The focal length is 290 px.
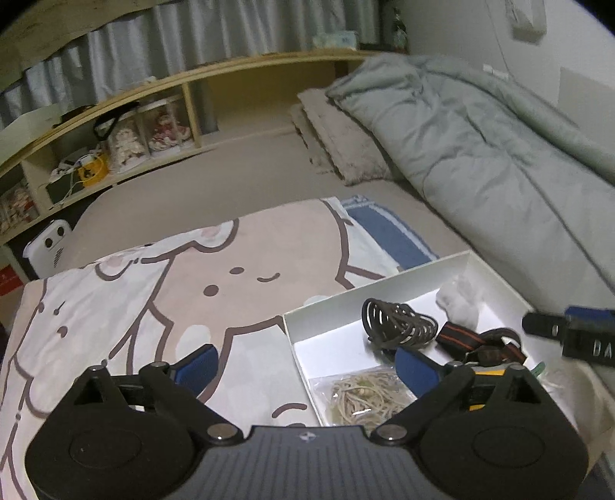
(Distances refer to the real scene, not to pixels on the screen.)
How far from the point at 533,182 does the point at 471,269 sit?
0.753 feet

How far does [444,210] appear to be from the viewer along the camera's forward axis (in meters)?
0.495

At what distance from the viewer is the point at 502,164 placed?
43.0 cm

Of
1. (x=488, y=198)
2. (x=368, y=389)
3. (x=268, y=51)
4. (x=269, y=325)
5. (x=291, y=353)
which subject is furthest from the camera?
(x=268, y=51)

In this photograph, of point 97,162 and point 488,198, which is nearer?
point 488,198

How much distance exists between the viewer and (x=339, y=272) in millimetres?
401

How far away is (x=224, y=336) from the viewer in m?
0.340

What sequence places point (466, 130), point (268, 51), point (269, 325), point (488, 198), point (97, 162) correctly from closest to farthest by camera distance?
point (269, 325), point (488, 198), point (466, 130), point (97, 162), point (268, 51)

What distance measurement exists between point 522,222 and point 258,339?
0.430m

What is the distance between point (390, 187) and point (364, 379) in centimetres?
52.1

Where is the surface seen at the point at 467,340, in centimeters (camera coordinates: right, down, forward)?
(16.3, 6.0, 25.4)

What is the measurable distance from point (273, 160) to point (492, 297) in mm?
682

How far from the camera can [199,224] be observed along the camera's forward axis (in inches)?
21.89

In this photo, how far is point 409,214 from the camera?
21.65 inches

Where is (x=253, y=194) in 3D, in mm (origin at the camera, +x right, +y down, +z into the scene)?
(-124, -201, 641)

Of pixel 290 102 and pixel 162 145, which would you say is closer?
pixel 162 145

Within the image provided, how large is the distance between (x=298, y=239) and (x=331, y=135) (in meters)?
0.387

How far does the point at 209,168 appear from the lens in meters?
0.771

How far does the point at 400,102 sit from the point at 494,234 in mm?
399

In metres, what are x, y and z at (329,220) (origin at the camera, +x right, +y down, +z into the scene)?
(0.039, -0.101, 0.478)

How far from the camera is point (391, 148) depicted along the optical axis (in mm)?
572

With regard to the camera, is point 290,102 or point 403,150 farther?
point 290,102

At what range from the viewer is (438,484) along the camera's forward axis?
41mm
